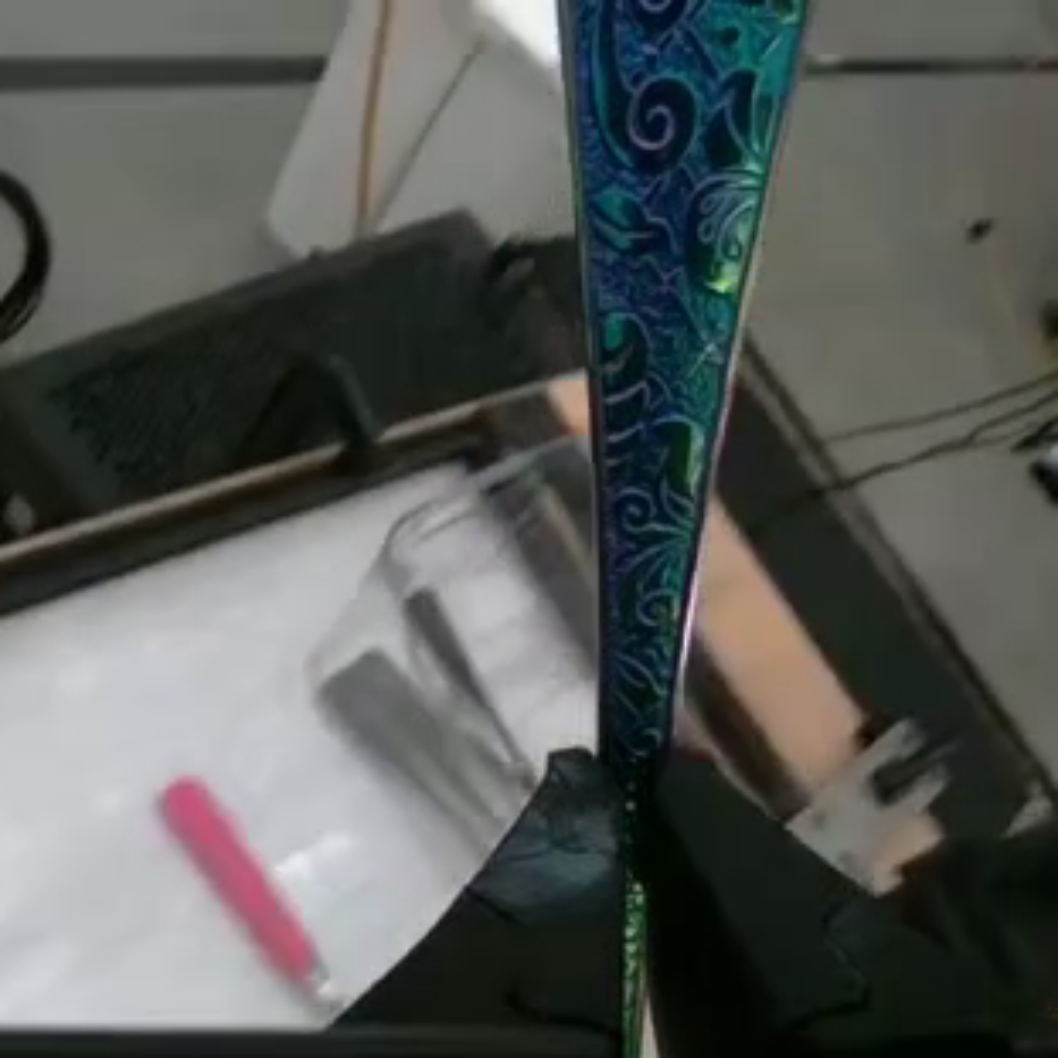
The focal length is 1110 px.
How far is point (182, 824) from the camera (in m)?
0.463
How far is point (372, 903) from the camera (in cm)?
49.9
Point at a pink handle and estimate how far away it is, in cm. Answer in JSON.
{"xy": [195, 814], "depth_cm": 46.6}
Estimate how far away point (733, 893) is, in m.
0.073
